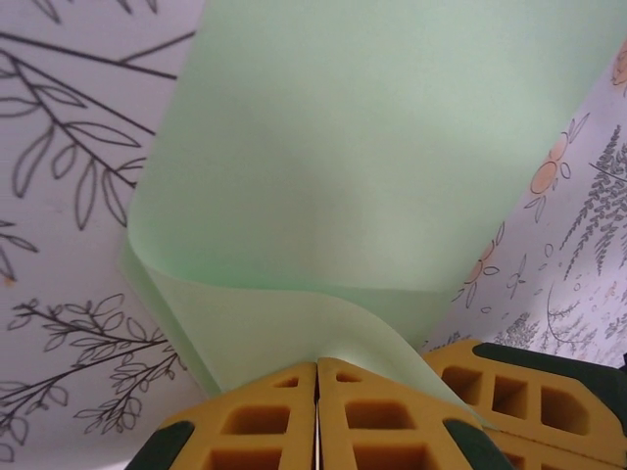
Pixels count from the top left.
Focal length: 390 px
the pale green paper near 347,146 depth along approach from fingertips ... 0.5 centimetres
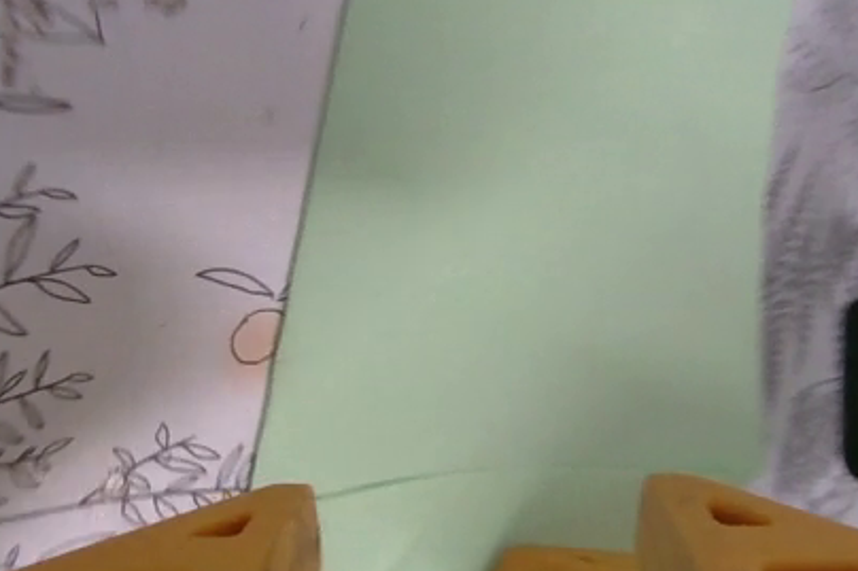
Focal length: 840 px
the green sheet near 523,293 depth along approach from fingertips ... 5.9 centimetres
